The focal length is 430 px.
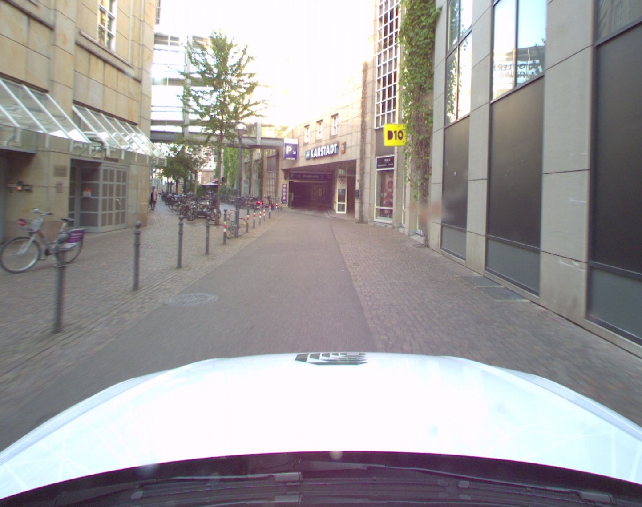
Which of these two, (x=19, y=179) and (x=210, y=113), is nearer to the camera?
(x=19, y=179)

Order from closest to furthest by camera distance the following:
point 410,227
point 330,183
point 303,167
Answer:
1. point 410,227
2. point 303,167
3. point 330,183

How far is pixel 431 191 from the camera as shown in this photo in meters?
11.6

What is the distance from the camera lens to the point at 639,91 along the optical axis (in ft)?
12.6

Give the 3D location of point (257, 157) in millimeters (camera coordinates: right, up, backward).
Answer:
(-6593, 9867, -43811)

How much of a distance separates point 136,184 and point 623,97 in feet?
51.1

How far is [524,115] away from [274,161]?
33.1 meters

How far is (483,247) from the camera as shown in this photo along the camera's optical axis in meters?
7.87

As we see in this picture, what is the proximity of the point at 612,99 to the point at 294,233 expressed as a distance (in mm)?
12796

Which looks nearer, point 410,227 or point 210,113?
point 410,227

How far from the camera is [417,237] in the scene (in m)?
14.3

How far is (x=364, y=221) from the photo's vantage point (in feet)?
70.7

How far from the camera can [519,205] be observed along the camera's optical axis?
20.9ft

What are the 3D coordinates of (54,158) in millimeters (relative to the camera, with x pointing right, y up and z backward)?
(-6855, 2425, -10912)

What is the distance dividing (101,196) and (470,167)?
1168 centimetres

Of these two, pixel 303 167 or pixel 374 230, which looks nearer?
pixel 374 230

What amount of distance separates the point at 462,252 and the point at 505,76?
3.65 m

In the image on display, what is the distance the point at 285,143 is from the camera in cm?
3021

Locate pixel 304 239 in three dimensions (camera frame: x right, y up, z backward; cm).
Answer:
(-53, 47, -1410)

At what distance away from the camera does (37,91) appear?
10.2m

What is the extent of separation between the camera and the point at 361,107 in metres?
21.2

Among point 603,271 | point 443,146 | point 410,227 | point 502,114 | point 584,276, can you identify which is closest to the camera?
point 603,271

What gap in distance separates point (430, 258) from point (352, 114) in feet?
47.9
